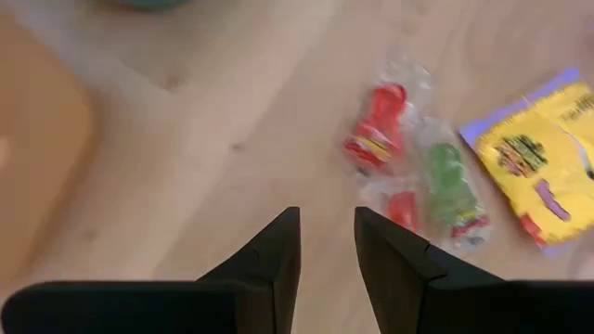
3D dist the yellow packet at (537,167) to the spot at (99,49) - 24.3 cm
the yellow packet at (537,167) depth estimate - 15.8 cm
range to the spot at (305,317) - 14.9 cm
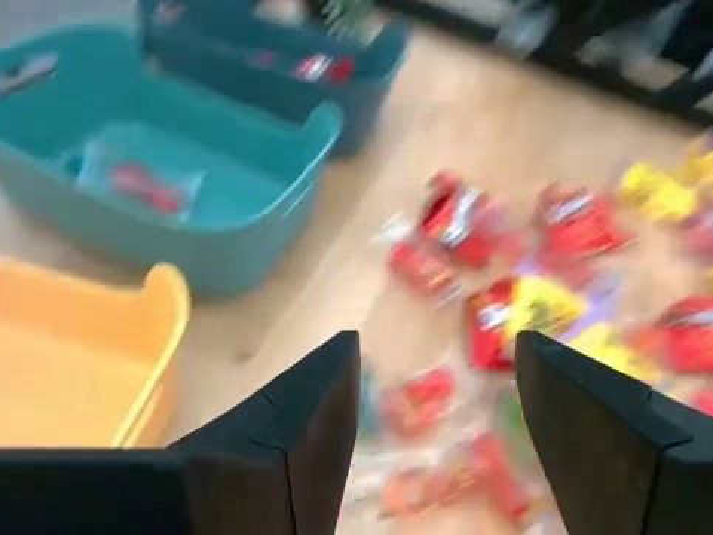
3D dist the candy at (553,289) to the spot at (440,480) - 16.3 cm
the spot at (602,63) depth estimate - 59.6 cm
range to the candy at (553,289) - 33.5 cm
